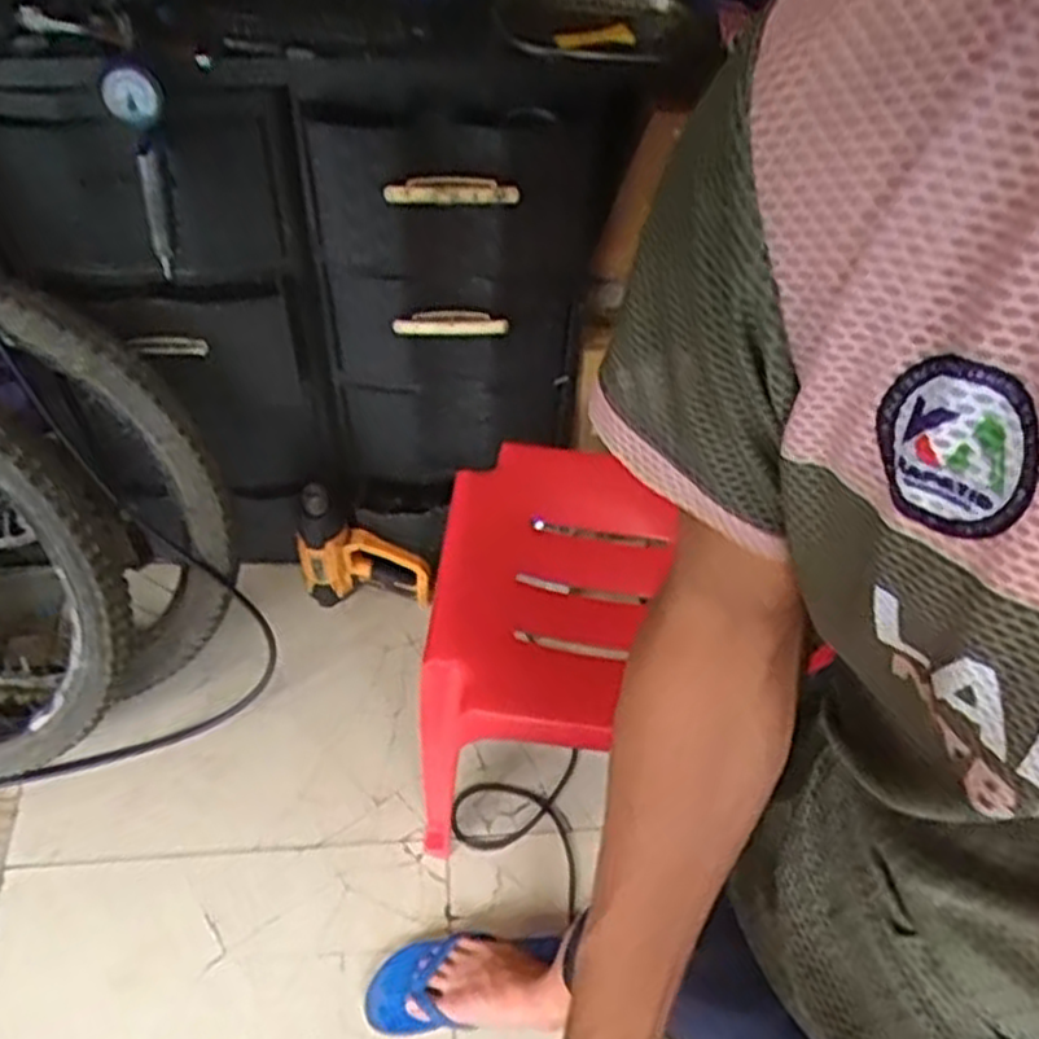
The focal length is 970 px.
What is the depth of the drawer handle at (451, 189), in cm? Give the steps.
Edges: (382, 192), (520, 192)
Physical size ≈ 14.2 cm
Apparent size = 520 − 382 = 138 px
Depth = focal length × physical size ÷ apparent size = 970 × 14.2 ÷ 138 = 99.8 cm
